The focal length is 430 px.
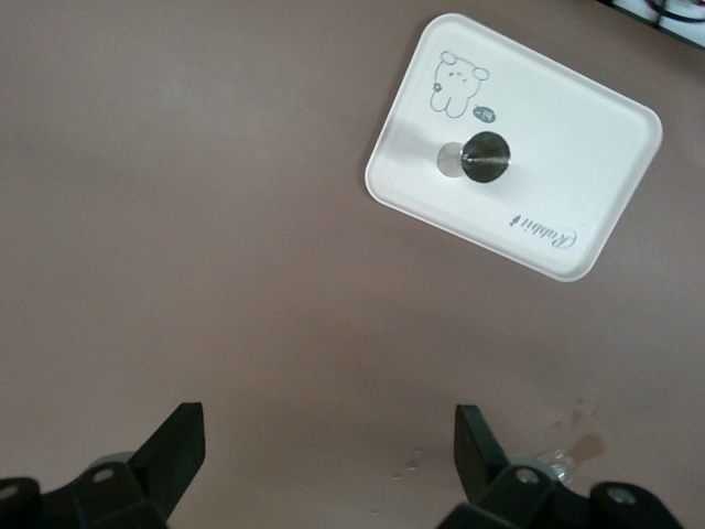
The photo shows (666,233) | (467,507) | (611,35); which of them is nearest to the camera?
(467,507)

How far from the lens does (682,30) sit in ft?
1.596

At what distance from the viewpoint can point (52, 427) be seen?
0.574 metres

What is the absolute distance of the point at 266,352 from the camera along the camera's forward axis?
1.831 ft

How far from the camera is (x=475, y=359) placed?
570mm

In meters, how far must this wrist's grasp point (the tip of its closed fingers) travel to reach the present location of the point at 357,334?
0.393

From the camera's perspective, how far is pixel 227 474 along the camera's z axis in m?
0.599

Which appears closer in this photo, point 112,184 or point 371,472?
point 112,184

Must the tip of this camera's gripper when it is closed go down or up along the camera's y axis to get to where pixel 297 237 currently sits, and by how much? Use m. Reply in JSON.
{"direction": "up", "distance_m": 0.101}

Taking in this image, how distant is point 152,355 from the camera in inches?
21.83

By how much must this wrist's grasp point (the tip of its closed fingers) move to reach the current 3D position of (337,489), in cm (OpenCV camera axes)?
(-1.6, 25.4, 44.5)

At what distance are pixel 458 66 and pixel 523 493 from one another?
0.486 m

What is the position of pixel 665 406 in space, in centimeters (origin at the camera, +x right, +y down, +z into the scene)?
(43.6, 19.3, 59.5)

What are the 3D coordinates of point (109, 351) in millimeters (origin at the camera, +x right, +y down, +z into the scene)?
(-321, 106, 551)

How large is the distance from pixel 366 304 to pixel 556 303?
0.818 feet

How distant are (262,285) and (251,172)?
0.458 feet

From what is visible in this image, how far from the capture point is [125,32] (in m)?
0.467

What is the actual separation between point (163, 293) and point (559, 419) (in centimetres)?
56.0

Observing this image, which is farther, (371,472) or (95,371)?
(371,472)

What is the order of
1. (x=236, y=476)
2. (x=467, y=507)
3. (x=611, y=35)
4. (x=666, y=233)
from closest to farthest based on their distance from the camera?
(x=467, y=507), (x=611, y=35), (x=666, y=233), (x=236, y=476)

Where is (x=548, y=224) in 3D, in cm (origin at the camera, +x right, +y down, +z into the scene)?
(23.9, -5.6, 53.0)

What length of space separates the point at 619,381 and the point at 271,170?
0.544 meters

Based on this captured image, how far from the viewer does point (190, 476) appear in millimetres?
139

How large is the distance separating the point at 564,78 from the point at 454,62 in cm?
13.1

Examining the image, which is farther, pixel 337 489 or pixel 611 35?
pixel 337 489

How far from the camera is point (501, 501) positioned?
0.310ft

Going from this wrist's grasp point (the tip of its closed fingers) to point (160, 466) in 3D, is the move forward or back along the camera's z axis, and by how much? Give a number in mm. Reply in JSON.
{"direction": "back", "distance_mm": 46}
